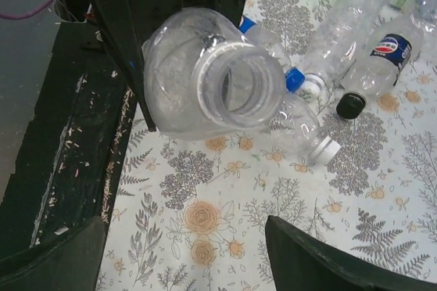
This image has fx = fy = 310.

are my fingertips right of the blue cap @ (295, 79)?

No.

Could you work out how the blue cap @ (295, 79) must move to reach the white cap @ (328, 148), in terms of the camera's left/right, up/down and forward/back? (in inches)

Right by 0.9 in, down by 3.7 in, back by 1.6 in.

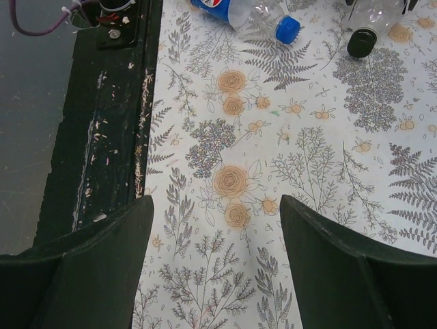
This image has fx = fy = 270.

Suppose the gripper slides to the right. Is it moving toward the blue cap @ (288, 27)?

Yes.

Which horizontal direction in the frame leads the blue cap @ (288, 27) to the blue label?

Left.

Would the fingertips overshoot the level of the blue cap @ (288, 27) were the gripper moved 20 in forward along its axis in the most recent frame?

Yes.

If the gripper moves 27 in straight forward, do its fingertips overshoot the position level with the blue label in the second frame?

Yes.

